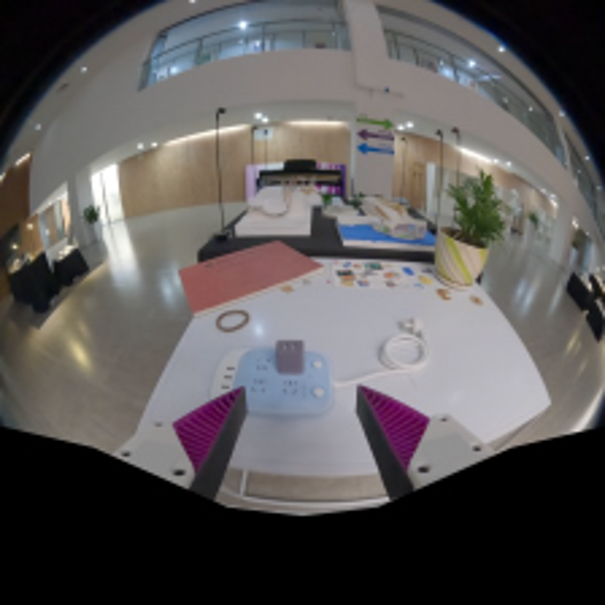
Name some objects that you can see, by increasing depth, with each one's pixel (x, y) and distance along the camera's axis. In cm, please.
blue power strip: [268, 390], 31.3 cm
gray plug adapter: [290, 355], 32.2 cm
potted green plant: [463, 247], 51.0 cm
red board: [220, 282], 61.0 cm

